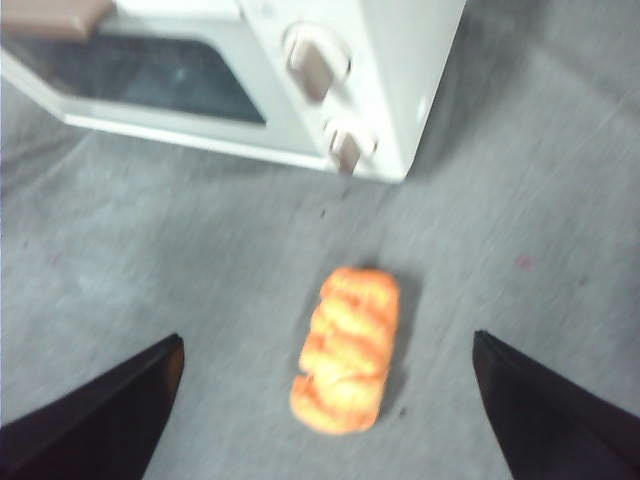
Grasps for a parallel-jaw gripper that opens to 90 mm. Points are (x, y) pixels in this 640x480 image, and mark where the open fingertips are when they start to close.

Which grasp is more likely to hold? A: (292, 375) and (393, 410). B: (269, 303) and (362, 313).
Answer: A

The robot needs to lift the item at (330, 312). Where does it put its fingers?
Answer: [[297, 336], [408, 358]]

